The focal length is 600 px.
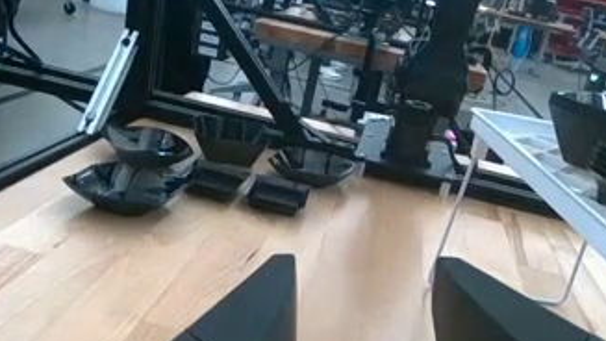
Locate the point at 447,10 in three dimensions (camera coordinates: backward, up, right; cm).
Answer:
(-65.7, 17.2, 15.6)

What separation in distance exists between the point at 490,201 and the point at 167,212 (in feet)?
1.349

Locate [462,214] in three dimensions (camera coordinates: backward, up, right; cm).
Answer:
(-69.0, -5.1, 18.4)

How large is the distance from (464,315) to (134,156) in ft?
1.922

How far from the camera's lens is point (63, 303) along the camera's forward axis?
0.392 m

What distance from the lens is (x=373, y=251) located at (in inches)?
21.94

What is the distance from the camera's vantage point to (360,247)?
561mm

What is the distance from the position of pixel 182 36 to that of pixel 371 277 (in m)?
0.499

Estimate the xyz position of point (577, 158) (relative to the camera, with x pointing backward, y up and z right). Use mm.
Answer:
(-388, 8, 178)

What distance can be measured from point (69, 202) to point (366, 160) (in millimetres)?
366

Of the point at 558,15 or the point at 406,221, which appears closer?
the point at 406,221

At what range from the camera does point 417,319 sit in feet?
1.511

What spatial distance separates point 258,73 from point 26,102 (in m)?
0.325

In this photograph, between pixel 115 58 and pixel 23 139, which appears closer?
pixel 23 139

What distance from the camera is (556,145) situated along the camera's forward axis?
1.436 ft

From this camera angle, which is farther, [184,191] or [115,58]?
[115,58]

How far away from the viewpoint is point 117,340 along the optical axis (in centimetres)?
36.6

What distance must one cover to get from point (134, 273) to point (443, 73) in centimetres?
42.7

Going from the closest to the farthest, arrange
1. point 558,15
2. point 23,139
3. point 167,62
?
1. point 23,139
2. point 167,62
3. point 558,15

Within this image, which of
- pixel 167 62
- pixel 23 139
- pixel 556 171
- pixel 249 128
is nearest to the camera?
pixel 556 171

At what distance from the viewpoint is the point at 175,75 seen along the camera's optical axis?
2.856 ft

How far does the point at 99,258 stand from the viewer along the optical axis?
17.85 inches

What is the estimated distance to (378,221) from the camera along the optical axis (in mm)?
626
